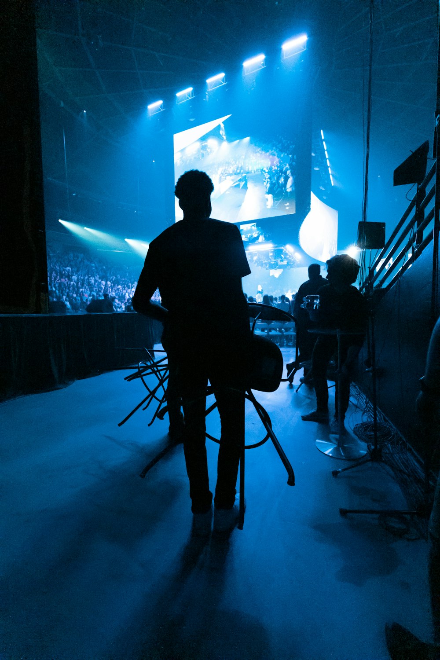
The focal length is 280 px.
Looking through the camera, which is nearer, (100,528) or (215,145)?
(100,528)

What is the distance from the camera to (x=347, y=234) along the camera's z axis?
16.0 m

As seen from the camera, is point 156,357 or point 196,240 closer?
point 196,240

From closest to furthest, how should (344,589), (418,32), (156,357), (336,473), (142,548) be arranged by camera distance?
(344,589) → (142,548) → (336,473) → (156,357) → (418,32)

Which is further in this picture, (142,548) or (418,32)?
(418,32)

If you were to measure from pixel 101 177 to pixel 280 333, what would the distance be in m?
12.4

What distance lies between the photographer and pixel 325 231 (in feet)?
54.3

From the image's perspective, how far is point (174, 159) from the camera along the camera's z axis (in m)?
14.0

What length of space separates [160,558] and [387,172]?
19.8 meters

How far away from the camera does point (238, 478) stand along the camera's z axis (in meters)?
1.96

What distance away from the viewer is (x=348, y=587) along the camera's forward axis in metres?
1.06

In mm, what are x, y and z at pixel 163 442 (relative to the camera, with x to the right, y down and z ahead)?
(-461, 927, 2342)

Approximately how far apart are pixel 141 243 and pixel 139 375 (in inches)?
704

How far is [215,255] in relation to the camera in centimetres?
115

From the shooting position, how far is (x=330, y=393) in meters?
3.88

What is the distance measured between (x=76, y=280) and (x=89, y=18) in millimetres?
8416

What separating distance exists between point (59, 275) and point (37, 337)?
927cm

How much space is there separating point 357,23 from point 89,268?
13.7 m

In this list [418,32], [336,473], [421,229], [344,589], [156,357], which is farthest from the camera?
[418,32]

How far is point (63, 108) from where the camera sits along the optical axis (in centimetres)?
1060

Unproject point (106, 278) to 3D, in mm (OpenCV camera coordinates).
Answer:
(-5765, -2631, 14500)

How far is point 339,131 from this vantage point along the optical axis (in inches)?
545

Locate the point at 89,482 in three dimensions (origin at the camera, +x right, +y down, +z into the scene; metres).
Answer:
(-0.81, 0.96, 1.79)
